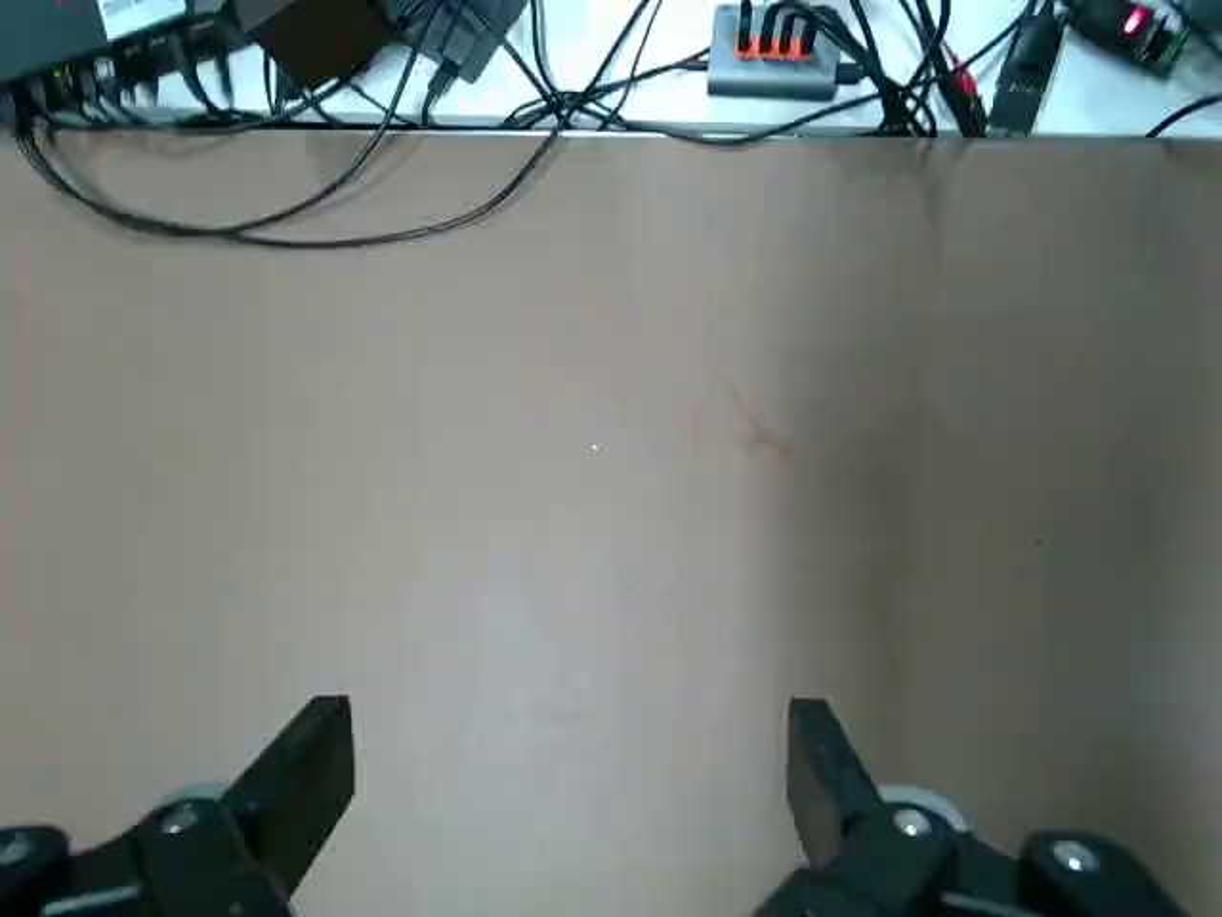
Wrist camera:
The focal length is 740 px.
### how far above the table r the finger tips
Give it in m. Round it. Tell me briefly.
The drop is 0.41m.

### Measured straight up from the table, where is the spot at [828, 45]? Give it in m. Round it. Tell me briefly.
Its height is 0.02m.

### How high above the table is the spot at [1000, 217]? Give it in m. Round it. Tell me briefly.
It's 0.00m up.

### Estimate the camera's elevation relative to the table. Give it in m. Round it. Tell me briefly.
It's 0.57m up.

